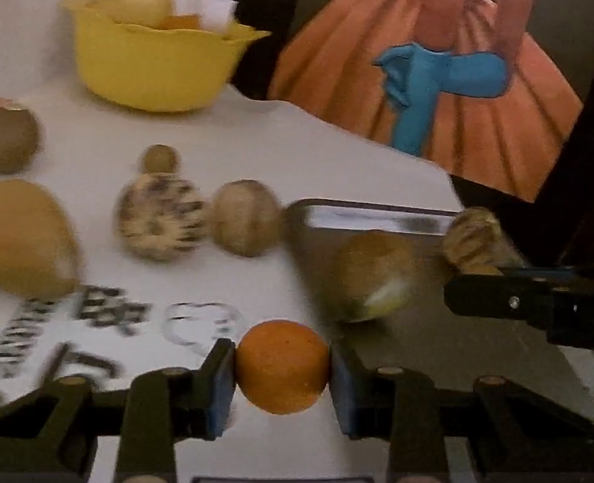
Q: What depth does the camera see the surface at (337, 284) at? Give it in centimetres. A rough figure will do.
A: About 25 cm.
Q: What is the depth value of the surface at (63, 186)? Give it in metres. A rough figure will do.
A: 0.30 m or so.
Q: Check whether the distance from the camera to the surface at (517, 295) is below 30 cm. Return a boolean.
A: True
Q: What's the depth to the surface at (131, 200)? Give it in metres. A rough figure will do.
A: 0.25 m from the camera.
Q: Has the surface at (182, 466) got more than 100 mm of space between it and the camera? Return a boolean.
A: True
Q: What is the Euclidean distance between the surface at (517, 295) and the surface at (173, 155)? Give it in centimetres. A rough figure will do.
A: That's roughly 27 cm.
